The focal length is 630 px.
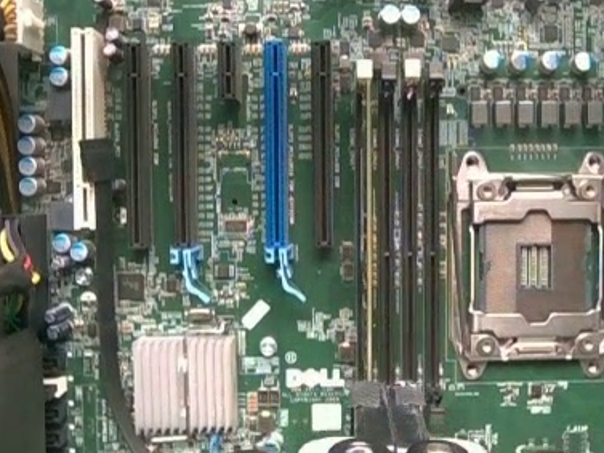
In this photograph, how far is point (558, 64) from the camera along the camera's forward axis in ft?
0.901

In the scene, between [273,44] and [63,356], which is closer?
[273,44]

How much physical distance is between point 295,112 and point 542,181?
4.52 inches

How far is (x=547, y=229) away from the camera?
0.276m

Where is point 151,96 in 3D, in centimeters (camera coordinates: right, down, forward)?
(-6.7, -5.8, 28.5)

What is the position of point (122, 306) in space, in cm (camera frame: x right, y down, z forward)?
(-8.0, 3.6, 29.2)

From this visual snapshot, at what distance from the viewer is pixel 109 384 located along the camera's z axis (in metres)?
0.289

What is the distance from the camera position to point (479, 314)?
27.8 centimetres

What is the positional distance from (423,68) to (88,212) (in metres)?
0.158

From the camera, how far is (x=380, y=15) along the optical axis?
27.1 cm

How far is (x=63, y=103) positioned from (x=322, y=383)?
16.9cm

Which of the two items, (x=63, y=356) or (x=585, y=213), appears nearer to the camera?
(x=585, y=213)

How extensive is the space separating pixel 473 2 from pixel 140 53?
145 millimetres

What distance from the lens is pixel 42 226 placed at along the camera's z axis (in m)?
0.285

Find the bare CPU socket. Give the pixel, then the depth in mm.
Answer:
[532, 258], 278 mm

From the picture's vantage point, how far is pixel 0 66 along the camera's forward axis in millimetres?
268

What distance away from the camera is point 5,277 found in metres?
0.232
